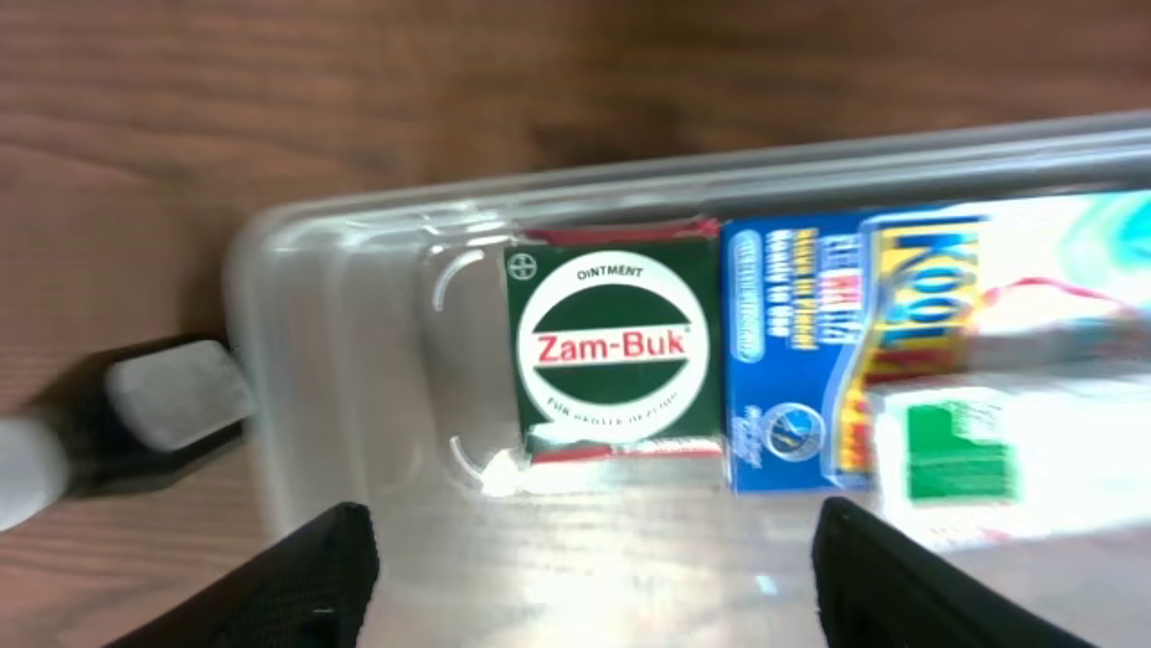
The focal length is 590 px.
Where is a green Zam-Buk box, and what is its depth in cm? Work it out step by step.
Position in the image: (614, 305)
Edges: (610, 246), (618, 454)
Span in pixels = sqrt((618 - 610)**2 + (454 - 246)**2) = 208 px
True span ~ 6.2 cm
Depth = focal length * true span / span in pixels = 590 * 6.2 / 208 = 17.6 cm
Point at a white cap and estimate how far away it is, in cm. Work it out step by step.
Position in the image: (33, 459)
Edges: (34, 418), (34, 513)
Span in pixels = 513 - 418 = 95 px
True span ~ 2.7 cm
Depth = focal length * true span / span in pixels = 590 * 2.7 / 95 = 16.8 cm
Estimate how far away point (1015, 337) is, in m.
0.200
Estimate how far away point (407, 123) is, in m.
0.233
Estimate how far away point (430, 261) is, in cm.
24.0
